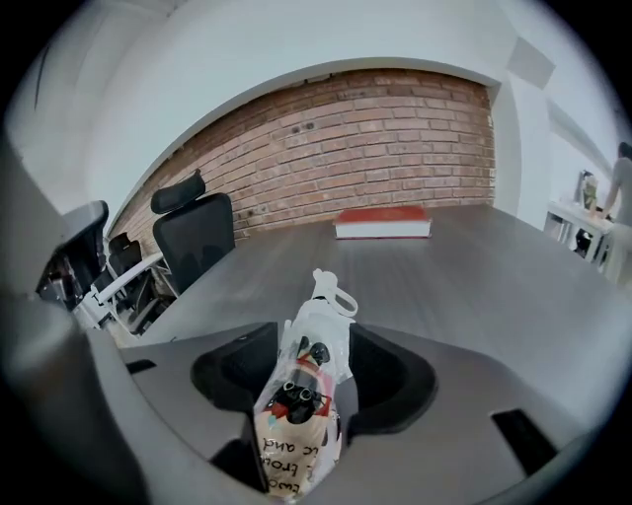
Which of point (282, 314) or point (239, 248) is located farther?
point (239, 248)

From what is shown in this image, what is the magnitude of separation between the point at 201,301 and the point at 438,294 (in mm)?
504

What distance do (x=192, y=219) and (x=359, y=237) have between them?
2.788 ft

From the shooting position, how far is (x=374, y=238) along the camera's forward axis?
0.42 meters

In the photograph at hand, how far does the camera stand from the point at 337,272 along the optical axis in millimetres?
315

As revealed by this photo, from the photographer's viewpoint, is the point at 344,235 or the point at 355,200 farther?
the point at 355,200

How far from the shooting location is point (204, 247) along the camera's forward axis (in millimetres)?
709

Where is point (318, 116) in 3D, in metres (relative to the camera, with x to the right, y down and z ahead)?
(0.009, -0.646, 0.582)

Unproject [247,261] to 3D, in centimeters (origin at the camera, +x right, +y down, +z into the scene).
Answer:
(-22.7, 4.0, 46.4)

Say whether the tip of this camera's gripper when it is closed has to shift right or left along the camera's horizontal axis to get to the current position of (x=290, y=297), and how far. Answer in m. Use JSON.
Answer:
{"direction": "left", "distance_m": 0.042}

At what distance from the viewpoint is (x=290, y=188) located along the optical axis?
30.32 inches

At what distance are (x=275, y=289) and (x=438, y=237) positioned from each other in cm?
44.4

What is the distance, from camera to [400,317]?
7.26 inches

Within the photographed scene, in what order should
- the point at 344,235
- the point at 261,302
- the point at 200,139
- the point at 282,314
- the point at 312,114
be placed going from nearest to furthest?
the point at 282,314 < the point at 261,302 < the point at 344,235 < the point at 312,114 < the point at 200,139

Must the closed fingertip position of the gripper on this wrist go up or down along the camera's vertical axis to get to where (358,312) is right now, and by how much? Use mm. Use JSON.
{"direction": "down", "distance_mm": 42}

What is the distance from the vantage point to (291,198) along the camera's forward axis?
2.610ft

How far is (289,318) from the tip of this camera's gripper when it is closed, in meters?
0.14

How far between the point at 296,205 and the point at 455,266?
0.75 m

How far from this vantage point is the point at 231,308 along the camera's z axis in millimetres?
275

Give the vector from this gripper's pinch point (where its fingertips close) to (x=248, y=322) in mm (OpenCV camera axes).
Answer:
(-114, 75, 130)

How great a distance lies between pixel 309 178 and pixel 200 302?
70.6 centimetres

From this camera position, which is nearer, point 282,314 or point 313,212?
point 282,314

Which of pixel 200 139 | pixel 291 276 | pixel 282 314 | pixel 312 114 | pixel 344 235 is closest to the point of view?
pixel 282 314

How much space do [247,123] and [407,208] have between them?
89.2cm

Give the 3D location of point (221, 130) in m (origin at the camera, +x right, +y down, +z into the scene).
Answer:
(-0.556, -0.700, 0.647)

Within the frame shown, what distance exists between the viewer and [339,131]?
60.4 centimetres

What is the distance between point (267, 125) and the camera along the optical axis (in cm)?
62.5
